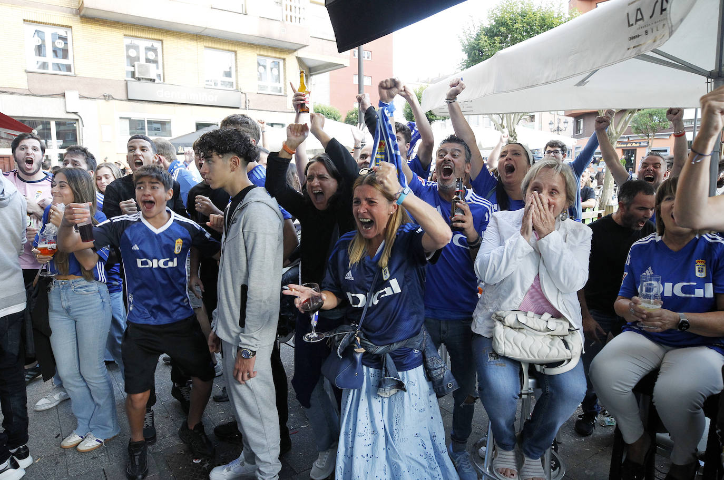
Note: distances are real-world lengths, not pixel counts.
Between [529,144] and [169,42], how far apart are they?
14764 millimetres

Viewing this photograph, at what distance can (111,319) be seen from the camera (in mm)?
3520

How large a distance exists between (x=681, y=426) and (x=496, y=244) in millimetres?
1332

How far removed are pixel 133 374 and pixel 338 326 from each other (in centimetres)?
141

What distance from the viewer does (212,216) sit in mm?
3264

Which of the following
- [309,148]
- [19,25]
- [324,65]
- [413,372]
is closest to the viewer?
[413,372]

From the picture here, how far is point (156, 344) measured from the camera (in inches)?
117

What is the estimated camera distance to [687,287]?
244cm

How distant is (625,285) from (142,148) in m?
4.24

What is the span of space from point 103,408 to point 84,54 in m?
17.2

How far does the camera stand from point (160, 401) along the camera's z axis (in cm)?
398

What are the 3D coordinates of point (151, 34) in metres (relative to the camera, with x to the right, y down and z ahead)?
(-8.29, -8.09, 17.41)

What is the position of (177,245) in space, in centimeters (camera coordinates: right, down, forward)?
(-128, 4, 306)

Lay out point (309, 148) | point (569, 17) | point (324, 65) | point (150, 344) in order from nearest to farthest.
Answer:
1. point (150, 344)
2. point (309, 148)
3. point (569, 17)
4. point (324, 65)

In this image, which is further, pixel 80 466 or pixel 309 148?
pixel 309 148

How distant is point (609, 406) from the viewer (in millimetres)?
2539

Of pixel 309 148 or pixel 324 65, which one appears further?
pixel 324 65

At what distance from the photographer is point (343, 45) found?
3.15 m

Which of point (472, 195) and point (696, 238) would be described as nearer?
point (696, 238)

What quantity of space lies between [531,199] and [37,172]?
189 inches

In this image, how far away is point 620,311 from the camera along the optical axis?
8.70 feet

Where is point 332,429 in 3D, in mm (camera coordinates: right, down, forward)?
(-195, 1260, 2943)

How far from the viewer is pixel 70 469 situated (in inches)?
120
